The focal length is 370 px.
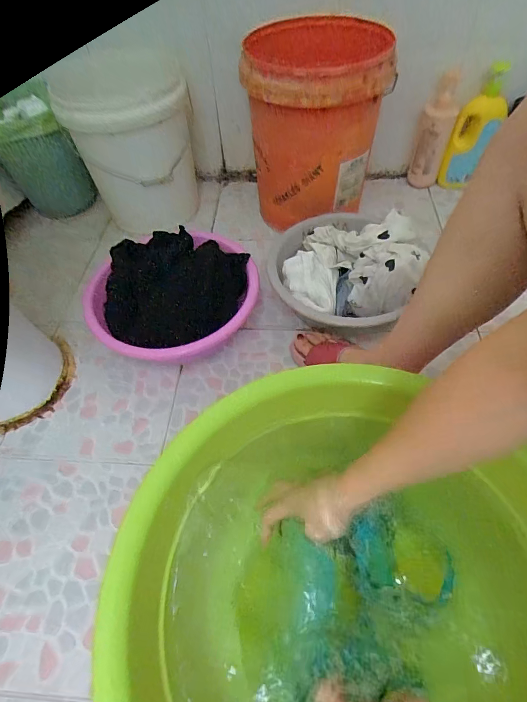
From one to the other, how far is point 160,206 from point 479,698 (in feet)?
3.17

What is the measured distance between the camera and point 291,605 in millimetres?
393

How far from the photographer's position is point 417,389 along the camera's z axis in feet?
1.58

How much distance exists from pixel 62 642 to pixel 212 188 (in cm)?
101.3

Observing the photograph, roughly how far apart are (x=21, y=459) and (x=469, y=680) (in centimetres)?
69.3

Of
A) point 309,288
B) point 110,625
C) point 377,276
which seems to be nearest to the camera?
point 110,625

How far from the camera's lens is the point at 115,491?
23.76 inches

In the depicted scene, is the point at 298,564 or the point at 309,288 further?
the point at 309,288

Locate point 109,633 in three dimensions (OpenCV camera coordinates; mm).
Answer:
(-148, 271, 358)

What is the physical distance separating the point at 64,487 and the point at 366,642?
499mm

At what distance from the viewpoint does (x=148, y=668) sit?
1.186 feet

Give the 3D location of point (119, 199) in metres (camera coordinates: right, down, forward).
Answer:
(-0.333, -0.349, 0.862)

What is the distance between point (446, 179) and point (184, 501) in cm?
108.2

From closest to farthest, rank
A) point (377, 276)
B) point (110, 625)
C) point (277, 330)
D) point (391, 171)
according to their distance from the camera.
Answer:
point (110, 625) < point (377, 276) < point (277, 330) < point (391, 171)

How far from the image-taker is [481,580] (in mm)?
417

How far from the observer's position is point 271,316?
2.619 feet

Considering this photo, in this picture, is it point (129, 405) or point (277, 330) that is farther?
point (277, 330)

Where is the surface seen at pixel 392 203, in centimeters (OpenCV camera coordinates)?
(36.0, -41.3, 104.7)

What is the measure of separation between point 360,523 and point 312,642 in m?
0.12

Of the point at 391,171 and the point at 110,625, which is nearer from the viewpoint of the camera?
the point at 110,625

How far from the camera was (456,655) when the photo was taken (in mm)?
407

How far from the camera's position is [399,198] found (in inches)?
41.08

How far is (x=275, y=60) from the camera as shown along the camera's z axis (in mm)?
638
